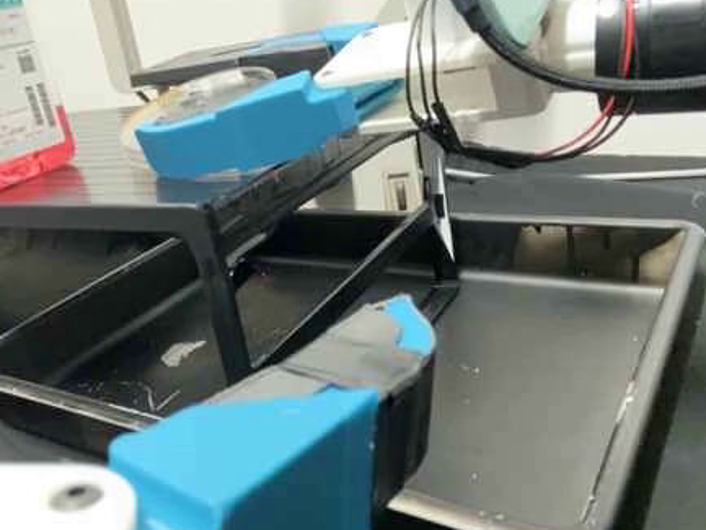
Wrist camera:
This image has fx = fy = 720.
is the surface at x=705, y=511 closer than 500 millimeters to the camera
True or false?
true
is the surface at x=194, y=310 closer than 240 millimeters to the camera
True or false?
false
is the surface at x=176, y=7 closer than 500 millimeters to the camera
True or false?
false
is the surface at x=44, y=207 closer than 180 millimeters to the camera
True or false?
false
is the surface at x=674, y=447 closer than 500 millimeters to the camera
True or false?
true
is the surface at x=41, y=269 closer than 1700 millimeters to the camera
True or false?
true
